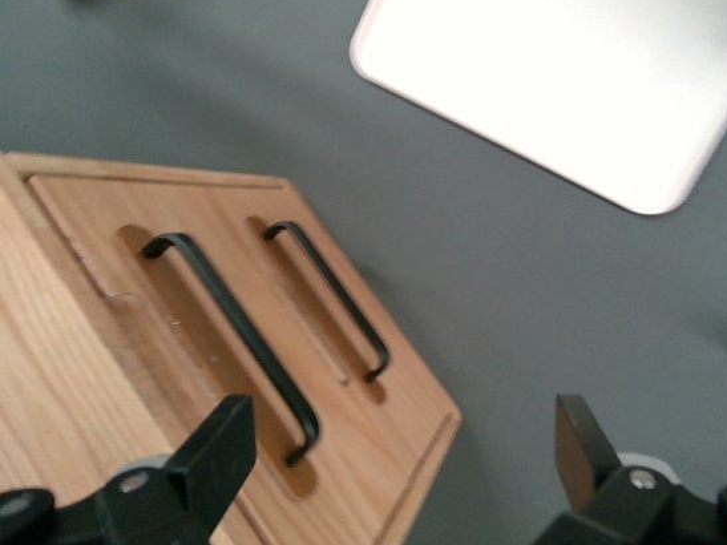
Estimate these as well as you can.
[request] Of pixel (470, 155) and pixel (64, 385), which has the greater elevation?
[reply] pixel (64, 385)
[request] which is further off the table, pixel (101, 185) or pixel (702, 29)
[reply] pixel (101, 185)
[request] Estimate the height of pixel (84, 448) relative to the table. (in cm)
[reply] 34.1 cm
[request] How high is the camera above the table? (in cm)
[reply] 55.1 cm
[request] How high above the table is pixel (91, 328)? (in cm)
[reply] 34.0 cm
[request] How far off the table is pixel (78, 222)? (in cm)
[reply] 30.5 cm
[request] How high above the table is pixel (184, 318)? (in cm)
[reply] 28.0 cm
